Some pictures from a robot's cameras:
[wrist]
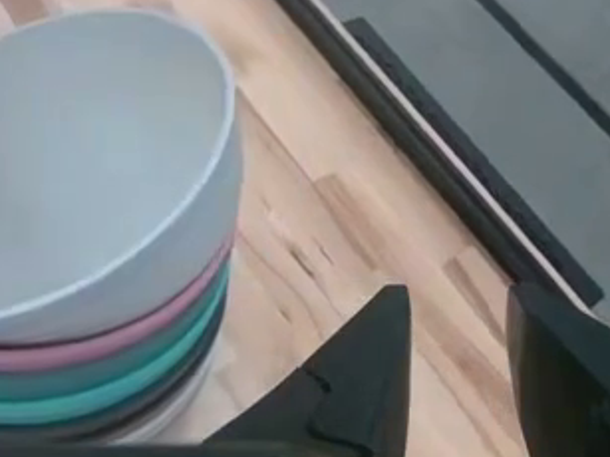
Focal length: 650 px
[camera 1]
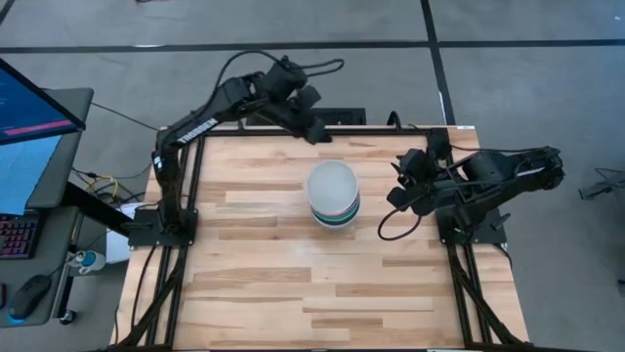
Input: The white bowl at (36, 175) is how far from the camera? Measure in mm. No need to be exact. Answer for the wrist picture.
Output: About 303 mm.
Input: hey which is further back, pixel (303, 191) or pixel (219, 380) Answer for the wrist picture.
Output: Pixel (303, 191).
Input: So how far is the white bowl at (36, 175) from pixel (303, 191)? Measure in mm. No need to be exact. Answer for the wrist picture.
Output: About 263 mm.
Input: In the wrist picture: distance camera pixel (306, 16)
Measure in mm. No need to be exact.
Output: About 629 mm.
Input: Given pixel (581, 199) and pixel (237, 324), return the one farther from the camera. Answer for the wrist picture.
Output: Pixel (581, 199).
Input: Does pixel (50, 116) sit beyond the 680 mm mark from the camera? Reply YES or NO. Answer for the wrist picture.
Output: NO.
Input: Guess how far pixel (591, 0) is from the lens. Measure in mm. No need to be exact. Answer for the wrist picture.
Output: About 2341 mm.
